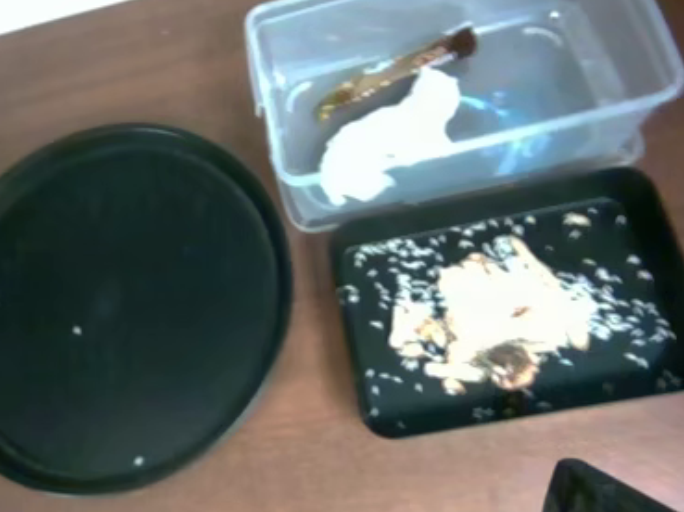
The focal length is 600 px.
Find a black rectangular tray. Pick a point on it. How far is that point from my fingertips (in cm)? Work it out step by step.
Where the fingertips would meet: pixel (254, 488), depth ≈ 9.5 cm
Black rectangular tray: pixel (629, 368), depth ≈ 47.4 cm
Ahead = object depth − fingertip depth = 47.4 − 9.5 = 37.9 cm
Right of the fingertips ≈ 29.7 cm
Down from the fingertips ≈ 4.5 cm
Straight-line distance = √(ahead² + right² + down²) = √(37.9² + 29.7² + 4.5²) = 48.4 cm
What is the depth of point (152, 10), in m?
0.705
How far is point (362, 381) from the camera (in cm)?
50.8
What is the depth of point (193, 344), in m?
0.547
